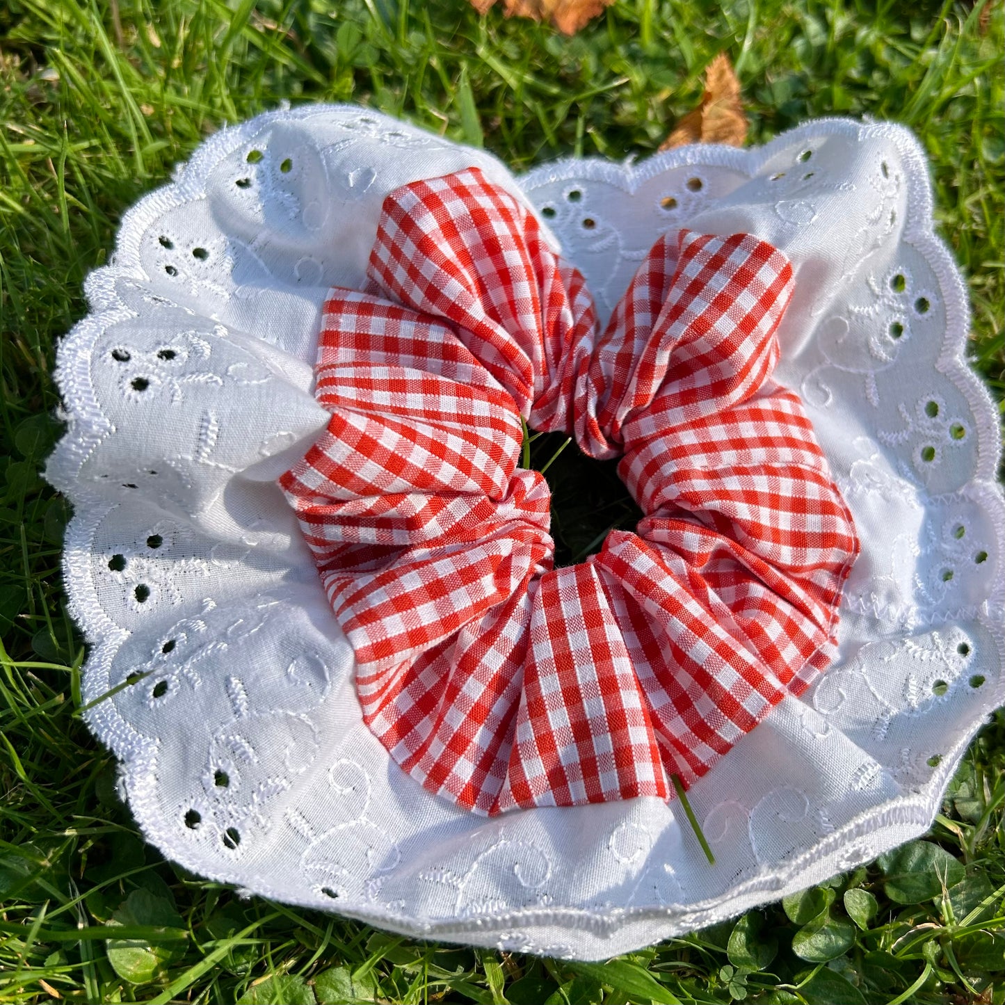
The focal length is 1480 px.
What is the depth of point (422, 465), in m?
0.240
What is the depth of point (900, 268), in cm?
27.2
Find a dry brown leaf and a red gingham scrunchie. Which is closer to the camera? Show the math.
Dry brown leaf: at (713, 110), depth ~ 31.1 cm
Red gingham scrunchie: at (481, 521), depth ~ 24.9 cm
Depths: 24.9 < 31.1
Answer: red gingham scrunchie
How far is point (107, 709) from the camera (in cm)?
23.7
